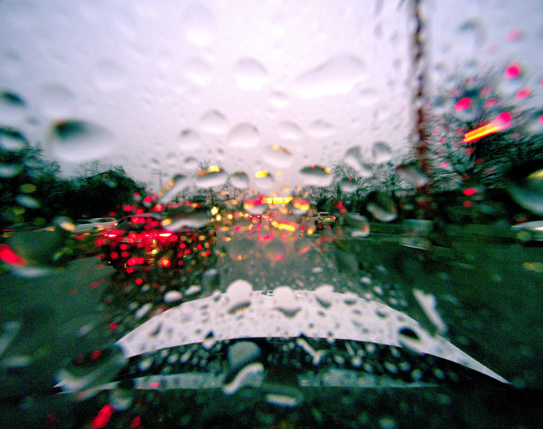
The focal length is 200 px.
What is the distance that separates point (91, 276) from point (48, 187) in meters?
36.5

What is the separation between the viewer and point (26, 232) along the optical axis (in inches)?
667

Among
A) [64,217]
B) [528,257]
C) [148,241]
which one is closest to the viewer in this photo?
[148,241]

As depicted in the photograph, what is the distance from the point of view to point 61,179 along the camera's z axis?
105ft

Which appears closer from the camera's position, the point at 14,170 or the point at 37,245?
the point at 37,245

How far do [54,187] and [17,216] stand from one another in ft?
25.5

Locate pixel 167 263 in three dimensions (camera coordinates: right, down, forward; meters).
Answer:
(-2.58, 1.18, 4.87)

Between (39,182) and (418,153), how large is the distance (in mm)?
48276

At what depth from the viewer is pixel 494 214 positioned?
17.3 metres

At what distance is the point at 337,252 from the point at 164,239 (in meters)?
6.06

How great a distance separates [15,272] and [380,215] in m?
28.0

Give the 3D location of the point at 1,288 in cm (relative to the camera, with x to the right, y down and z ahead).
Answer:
(-570, 155, 424)

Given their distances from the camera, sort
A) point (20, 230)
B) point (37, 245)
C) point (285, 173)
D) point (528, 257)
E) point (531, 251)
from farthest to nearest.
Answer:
point (285, 173) → point (20, 230) → point (37, 245) → point (531, 251) → point (528, 257)

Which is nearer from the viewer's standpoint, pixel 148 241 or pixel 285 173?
pixel 148 241

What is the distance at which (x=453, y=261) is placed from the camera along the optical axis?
19.1 feet

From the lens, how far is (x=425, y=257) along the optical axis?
5.90 m

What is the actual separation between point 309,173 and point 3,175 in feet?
218

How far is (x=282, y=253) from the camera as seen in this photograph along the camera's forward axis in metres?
71.8

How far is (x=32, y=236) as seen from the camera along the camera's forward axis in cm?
1737

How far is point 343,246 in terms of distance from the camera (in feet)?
28.2

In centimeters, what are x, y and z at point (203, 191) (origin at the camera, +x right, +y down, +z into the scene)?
(-1329, -400, 3775)

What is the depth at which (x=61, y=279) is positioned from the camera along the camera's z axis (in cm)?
405

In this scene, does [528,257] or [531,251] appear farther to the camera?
[531,251]
